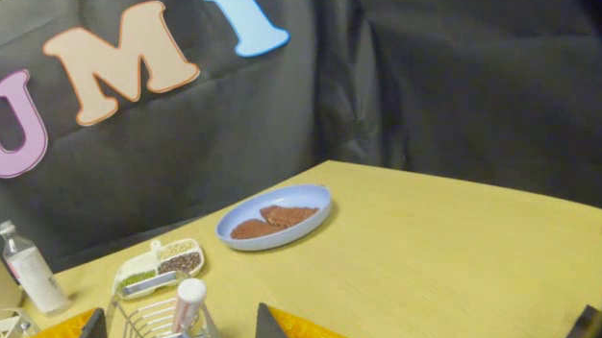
[request] Of the spot at pixel (x=201, y=269) and the spot at pixel (x=239, y=67), which one is farther from the camera?
[reply] I think the spot at pixel (x=239, y=67).
[request] Is the spot at pixel (x=67, y=145) nearer the camera than the spot at pixel (x=368, y=140) is? Reply YES or NO.
[reply] YES.
[request] Work out how far the spot at pixel (x=436, y=135) is from the camera's viewpoint. Answer in metres. Roughly is fine.
[reply] About 0.90 m from the camera.
